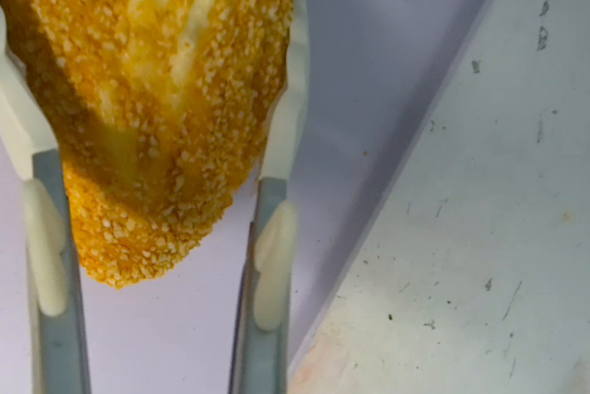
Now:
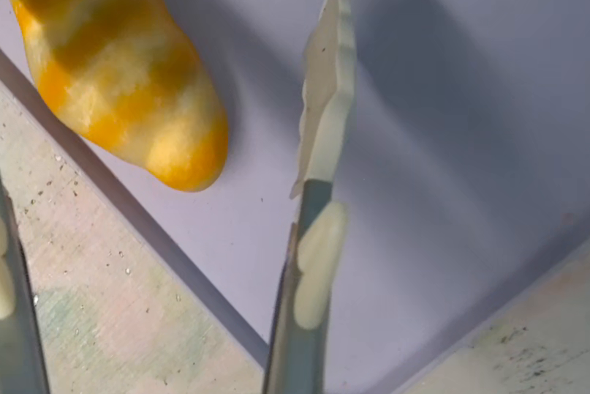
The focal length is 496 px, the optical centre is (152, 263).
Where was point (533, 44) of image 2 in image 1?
hidden
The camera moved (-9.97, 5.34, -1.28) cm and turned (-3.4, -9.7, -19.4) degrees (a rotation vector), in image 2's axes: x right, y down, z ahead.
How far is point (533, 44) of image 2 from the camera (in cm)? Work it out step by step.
In image 1: hidden, so can't triangulate
Depth ≈ 20.4 cm
